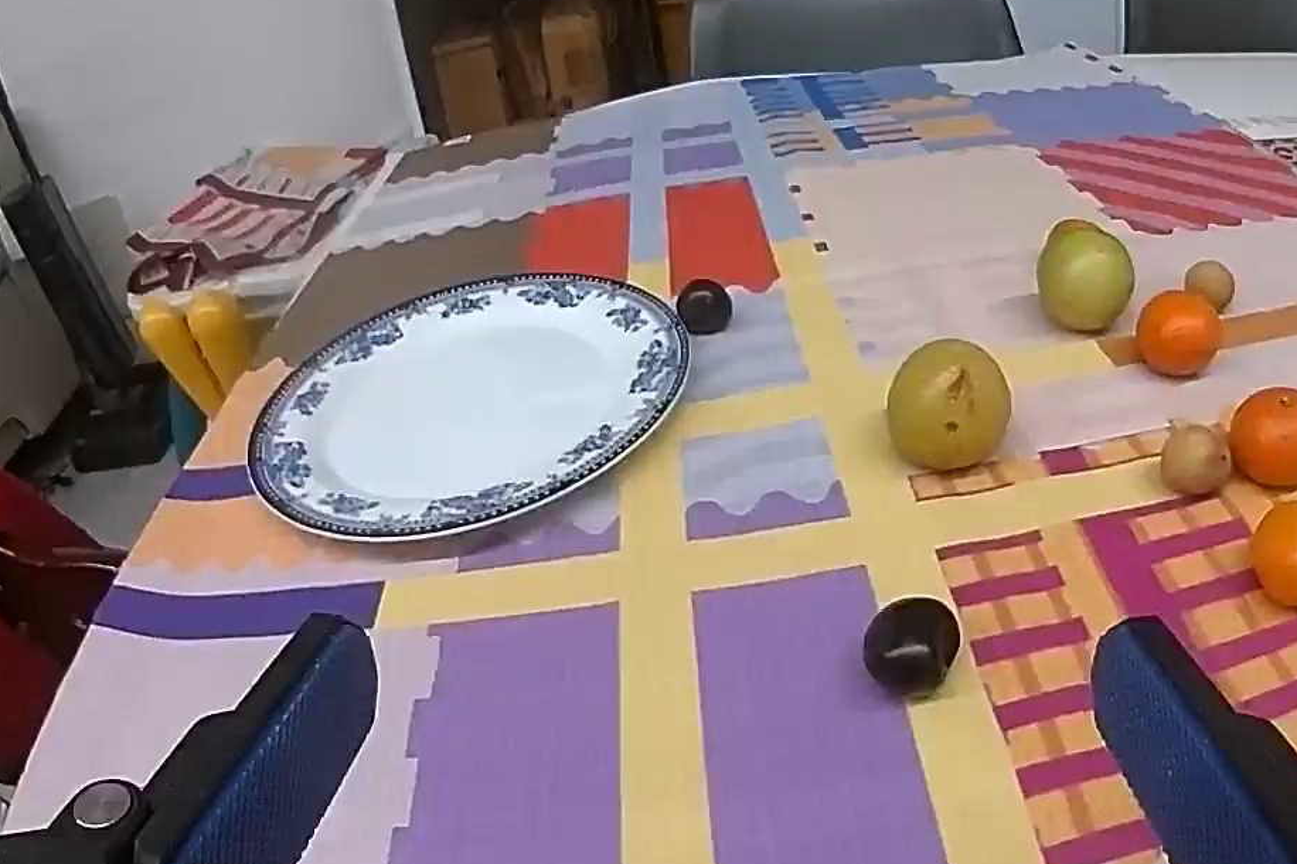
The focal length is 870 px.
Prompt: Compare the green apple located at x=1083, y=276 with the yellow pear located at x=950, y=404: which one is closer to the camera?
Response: Closer: the yellow pear

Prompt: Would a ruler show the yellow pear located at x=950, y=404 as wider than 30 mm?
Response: Yes.

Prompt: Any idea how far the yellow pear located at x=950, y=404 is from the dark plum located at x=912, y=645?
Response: About 10.0 cm, straight-line.

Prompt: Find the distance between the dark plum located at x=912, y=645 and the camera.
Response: I'd estimate 23.6 cm.

